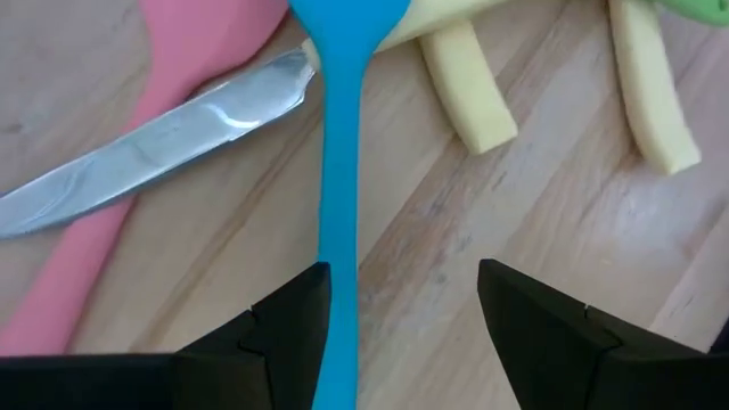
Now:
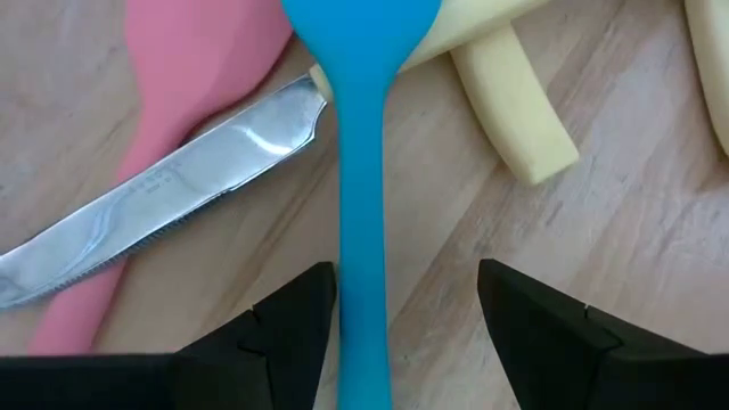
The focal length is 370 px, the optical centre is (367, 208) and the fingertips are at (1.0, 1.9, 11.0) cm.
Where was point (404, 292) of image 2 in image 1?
[370, 242]
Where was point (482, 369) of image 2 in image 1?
[432, 310]
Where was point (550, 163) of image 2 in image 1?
[495, 136]
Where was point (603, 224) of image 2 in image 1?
[537, 193]
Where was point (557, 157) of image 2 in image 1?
[501, 132]
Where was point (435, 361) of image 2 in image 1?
[394, 300]
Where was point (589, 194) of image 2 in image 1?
[527, 166]
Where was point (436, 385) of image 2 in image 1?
[394, 321]
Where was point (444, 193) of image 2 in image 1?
[409, 158]
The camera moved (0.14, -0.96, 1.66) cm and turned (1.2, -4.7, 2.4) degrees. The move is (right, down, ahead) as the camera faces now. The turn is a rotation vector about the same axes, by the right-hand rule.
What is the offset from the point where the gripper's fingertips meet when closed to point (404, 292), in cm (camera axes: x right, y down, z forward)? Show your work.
Same point in image 1: (370, 242)
Lens distortion: small
Corrected for the turn = (370, 242) rotated by (-1.2, 4.7, -2.4) degrees = (402, 249)
Shift in y = 249 - 292 = -43 px
Pixels from centre = 249 - 208 = 41 px
Depth = (focal length * move down - pixels from centre * move ahead) / shift = (370 * (-0.96) - 41 * 1.66) / (-43) = (-355.2 - 68.06) / (-43) = -423.26 / (-43) = 9.8 cm
Right of the camera = (x - centre x) * depth / focal length = (404 - 367) * 9.8 / 370 = 1.0 cm
Down from the camera = (y - centre y) * depth / focal length = (292 - 208) * 9.8 / 370 = 2.2 cm
Offset = (right, down, depth) - fingertips = (1.0, 2.2, 9.8) - (1.0, 1.9, 11.0) = (0.0, 0.3, -1.2) cm
Would closing now pinch that exact spot? yes
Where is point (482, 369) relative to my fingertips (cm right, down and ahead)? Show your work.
Same point in image 1: (432, 310)
Lens distortion: small
Corrected for the turn = (432, 310) rotated by (-1.2, 4.7, -2.4) degrees = (469, 317)
Shift in y = 317 - 369 = -52 px
Pixels from centre = 317 - 208 = 109 px
Depth = (focal length * move down - pixels from centre * move ahead) / shift = (370 * (-0.96) - 109 * 1.66) / (-52) = (-355.2 - 180.94) / (-52) = -536.14 / (-52) = 10.3 cm
Right of the camera = (x - centre x) * depth / focal length = (482 - 367) * 10.3 / 370 = 3.2 cm
Down from the camera = (y - centre y) * depth / focal length = (369 - 208) * 10.3 / 370 = 4.5 cm
Offset = (right, down, depth) - fingertips = (3.2, 4.5, 10.3) - (1.0, 1.9, 11.0) = (2.2, 2.6, -0.7) cm
Would closing now pinch that exact spot? no
